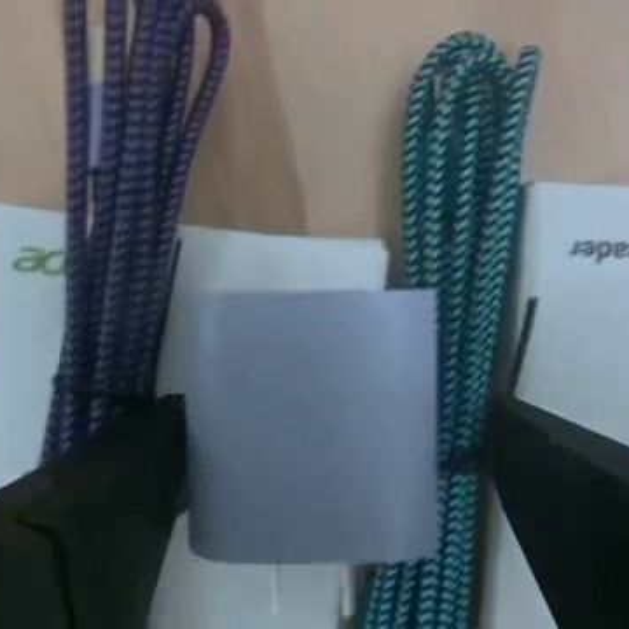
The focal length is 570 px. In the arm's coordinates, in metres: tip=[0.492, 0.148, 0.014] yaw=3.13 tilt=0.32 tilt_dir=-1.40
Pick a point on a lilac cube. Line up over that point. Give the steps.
Lilac cube: pixel (311, 421)
Where the gripper would land: (341, 413)
Gap right in the picture ≈ -0.006 m
Gap up in the picture ≈ 0.002 m
Picture right, in the arm's axes = (cos(yaw), sin(yaw)) = (cos(3.13), sin(3.13)) = (-1.000, 0.012)
Picture up, in the arm's axes = (-sin(yaw), cos(yaw)) = (-0.012, -1.000)
Move = gap right × picture right + gap up × picture up = -0.006 × (-1.000, 0.012) + 0.002 × (-0.012, -1.000) = (0.006, -0.002) m
New position = tip + move = (0.492, 0.148) + (0.006, -0.002) = (0.498, 0.146) m
Length of the move = √(0.006² + (-0.002)²) = 0.006 m
Lined up to begin with (within 0.02 m)? 0.006 < 0.02, so yes
